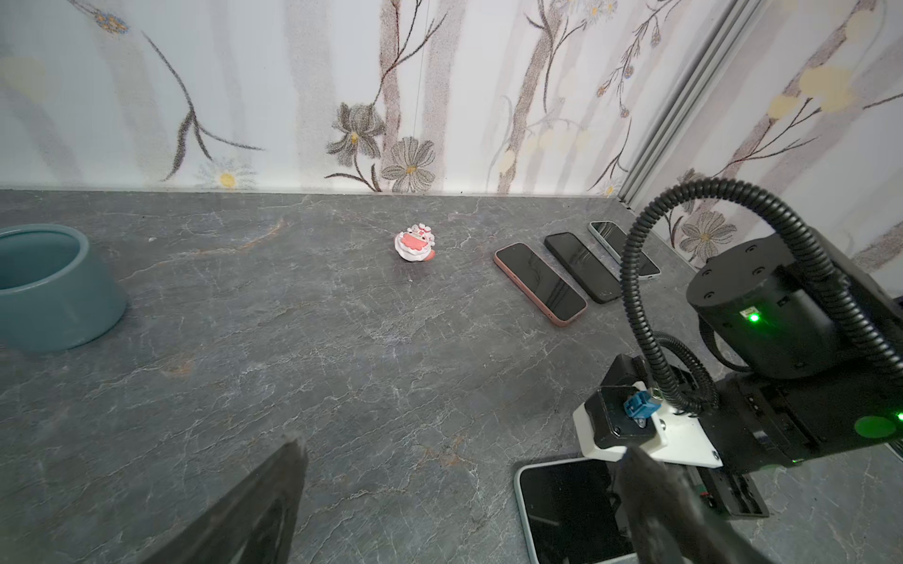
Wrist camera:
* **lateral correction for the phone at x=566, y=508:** Right.
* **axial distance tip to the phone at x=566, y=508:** 4.1in.
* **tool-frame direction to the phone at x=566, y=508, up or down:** Down.
